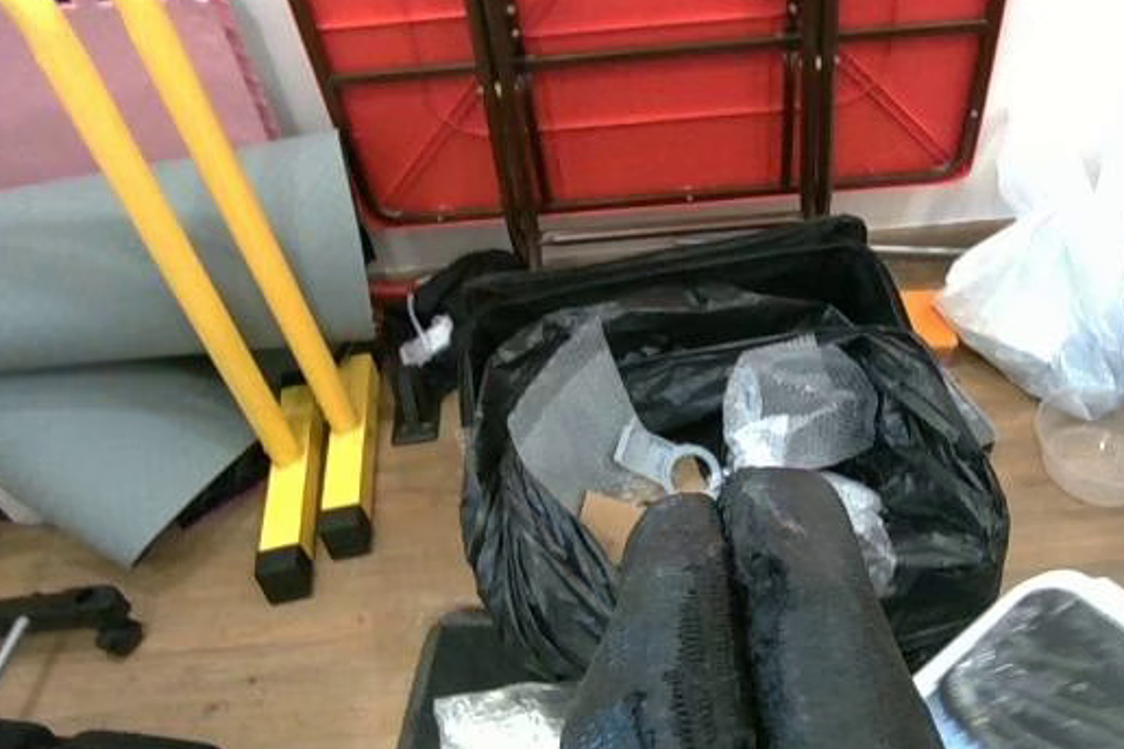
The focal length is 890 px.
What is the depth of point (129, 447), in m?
1.04
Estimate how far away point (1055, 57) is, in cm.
120.8
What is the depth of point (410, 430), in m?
1.23
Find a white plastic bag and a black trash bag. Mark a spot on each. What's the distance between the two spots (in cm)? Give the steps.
White plastic bag: pixel (1040, 297), depth ≈ 116.1 cm
Black trash bag: pixel (545, 580), depth ≈ 77.5 cm
Offset in the image plane ≈ 65.6 cm
Depth offset = 116.1 − 77.5 = 38.6 cm
Distance = √(offset in the image plane² + depth offset²) = √(65.6² + 38.6²) = 76.1 cm
